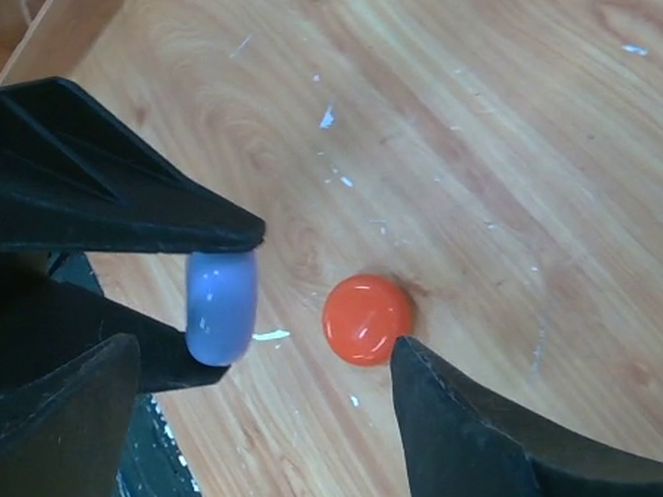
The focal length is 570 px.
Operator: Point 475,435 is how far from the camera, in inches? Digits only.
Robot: 3.4
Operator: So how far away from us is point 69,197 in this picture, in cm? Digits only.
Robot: 13.6
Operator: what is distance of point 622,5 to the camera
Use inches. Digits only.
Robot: 10.7
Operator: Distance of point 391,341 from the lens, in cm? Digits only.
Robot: 29.4
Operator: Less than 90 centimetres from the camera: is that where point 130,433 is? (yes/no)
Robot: Yes
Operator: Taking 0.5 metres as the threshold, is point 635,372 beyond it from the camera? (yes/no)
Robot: No
